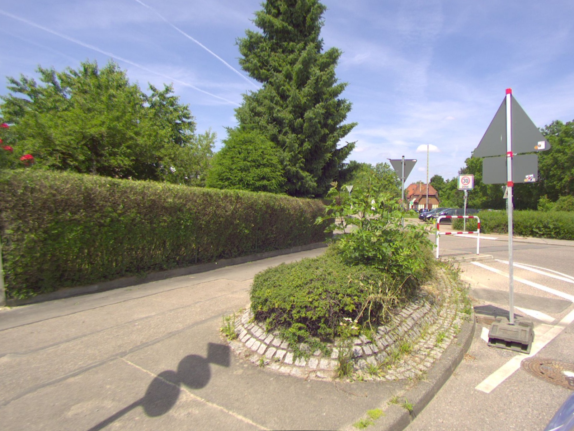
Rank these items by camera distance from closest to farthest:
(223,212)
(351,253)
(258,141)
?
(351,253)
(223,212)
(258,141)

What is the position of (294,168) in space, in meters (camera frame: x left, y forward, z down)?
(-0.23, 11.02, -1.40)

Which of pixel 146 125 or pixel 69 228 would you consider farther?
pixel 146 125

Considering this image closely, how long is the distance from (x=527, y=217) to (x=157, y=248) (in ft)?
66.5

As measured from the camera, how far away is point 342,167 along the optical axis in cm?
1458

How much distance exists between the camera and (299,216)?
10.5m

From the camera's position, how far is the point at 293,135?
37.2ft

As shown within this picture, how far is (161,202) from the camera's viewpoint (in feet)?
21.2

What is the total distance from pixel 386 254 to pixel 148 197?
406cm

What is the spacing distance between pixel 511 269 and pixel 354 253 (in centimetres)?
684

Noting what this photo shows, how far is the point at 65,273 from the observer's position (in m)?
5.47

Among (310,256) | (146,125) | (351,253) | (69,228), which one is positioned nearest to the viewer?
(351,253)

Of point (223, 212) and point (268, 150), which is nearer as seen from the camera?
point (223, 212)

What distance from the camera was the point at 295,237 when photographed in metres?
10.8

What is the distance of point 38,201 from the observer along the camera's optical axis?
485 centimetres

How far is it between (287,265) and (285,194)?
336 centimetres

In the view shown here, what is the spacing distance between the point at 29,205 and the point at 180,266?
8.97 ft

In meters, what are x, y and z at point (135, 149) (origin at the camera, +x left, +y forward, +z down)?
(6.07, 14.55, -2.55)

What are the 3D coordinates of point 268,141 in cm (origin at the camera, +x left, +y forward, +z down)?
(55, 1065, -213)

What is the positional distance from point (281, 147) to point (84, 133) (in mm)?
6682

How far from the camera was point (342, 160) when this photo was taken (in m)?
12.3

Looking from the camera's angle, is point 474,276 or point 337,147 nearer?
point 474,276

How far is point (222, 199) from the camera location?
313 inches
